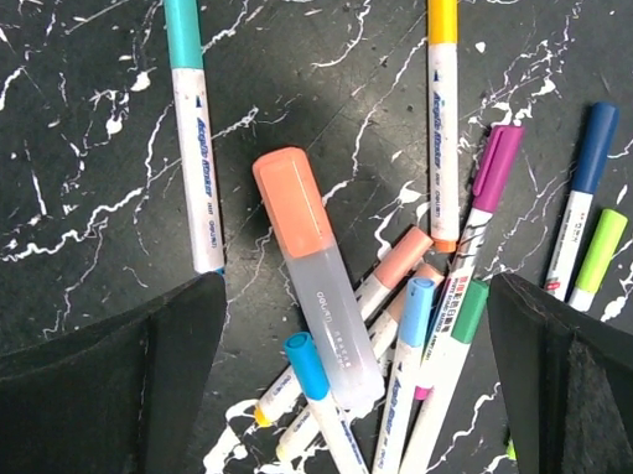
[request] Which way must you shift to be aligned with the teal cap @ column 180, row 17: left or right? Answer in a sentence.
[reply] The teal cap @ column 180, row 17 is positioned to the gripper's left.
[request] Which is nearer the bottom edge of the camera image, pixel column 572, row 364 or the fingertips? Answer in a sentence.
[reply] Pixel column 572, row 364 is nearer the bottom of the camera image than the fingertips.
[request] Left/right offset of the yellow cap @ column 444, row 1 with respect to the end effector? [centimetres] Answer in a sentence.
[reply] To be in line with the yellow cap @ column 444, row 1, the fingertips should slide 4 cm to the right.
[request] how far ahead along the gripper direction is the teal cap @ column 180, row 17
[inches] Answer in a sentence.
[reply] To be level with the teal cap @ column 180, row 17, the gripper must still advance 4 in.
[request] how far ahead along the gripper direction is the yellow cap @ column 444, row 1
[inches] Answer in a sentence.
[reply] Only counting the approach direction, the yellow cap @ column 444, row 1 is forward of the fingertip plane by 5 in.
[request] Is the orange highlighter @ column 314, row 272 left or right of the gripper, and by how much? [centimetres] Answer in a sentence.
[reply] Taken left-right from the claw, the orange highlighter @ column 314, row 272 is located 2 cm to the left.
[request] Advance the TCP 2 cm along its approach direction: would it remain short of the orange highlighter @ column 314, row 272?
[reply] yes
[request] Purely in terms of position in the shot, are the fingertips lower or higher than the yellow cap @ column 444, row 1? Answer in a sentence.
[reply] The fingertips are lower in the shot.
